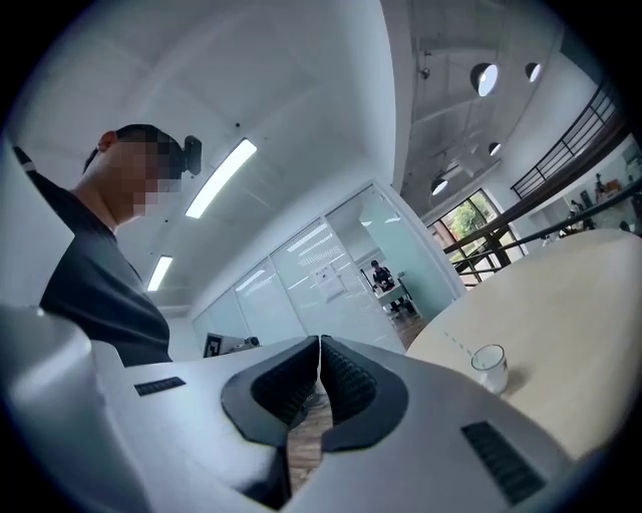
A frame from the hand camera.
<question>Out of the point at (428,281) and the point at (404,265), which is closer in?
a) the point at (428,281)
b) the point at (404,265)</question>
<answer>a</answer>
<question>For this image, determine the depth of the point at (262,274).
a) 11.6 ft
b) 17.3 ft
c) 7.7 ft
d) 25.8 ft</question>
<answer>c</answer>
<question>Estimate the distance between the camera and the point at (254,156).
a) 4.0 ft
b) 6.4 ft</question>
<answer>b</answer>
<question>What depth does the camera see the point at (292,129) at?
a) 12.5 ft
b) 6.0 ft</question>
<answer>b</answer>
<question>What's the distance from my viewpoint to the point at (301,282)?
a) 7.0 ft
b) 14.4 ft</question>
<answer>a</answer>
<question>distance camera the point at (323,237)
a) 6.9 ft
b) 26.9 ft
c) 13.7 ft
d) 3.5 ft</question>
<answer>a</answer>
